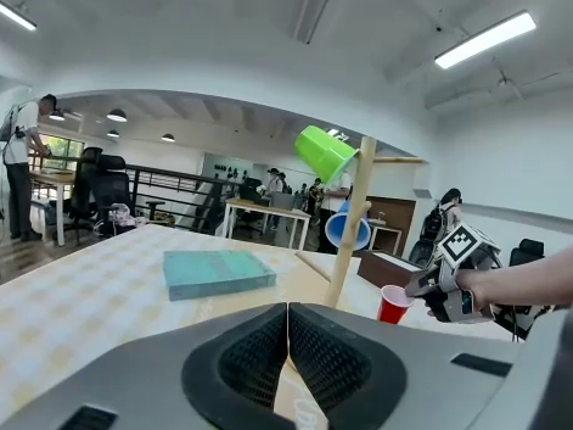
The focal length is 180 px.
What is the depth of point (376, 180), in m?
4.746
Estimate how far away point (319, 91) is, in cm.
264.6
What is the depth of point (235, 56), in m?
2.335
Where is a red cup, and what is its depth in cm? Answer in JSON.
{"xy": [395, 302], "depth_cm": 35.3}
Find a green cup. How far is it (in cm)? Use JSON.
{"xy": [325, 152], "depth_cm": 23.5}
